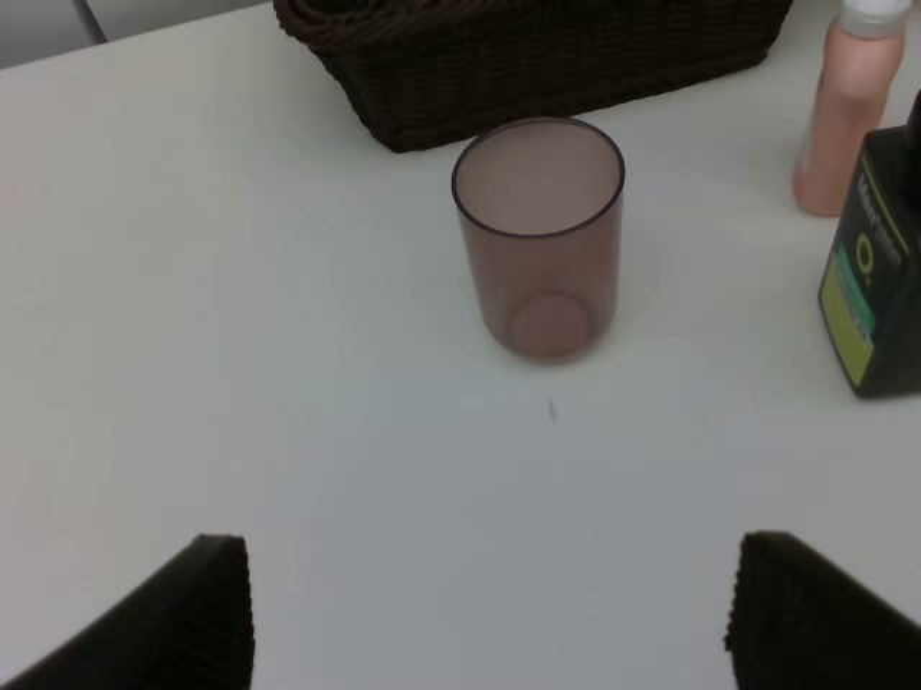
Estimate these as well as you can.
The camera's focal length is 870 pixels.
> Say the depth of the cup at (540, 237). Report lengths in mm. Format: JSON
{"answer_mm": 319}
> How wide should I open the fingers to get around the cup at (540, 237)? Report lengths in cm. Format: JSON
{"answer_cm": 6.1}
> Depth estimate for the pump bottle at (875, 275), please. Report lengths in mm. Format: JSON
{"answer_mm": 324}
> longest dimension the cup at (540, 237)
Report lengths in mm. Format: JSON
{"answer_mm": 105}
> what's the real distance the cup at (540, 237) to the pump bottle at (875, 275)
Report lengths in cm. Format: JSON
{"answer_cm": 12.5}
